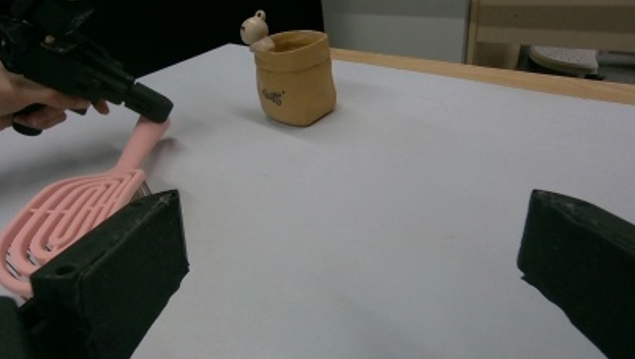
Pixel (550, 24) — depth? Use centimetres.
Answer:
About 116.4 cm.
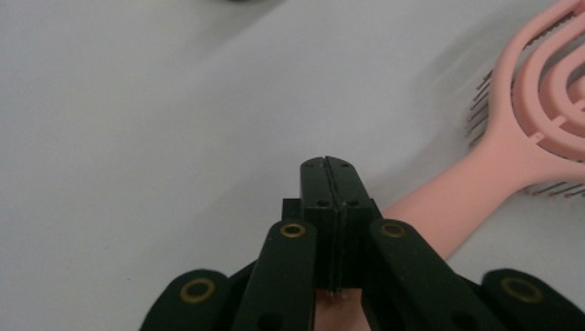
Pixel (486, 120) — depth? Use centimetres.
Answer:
About 14.2 cm.
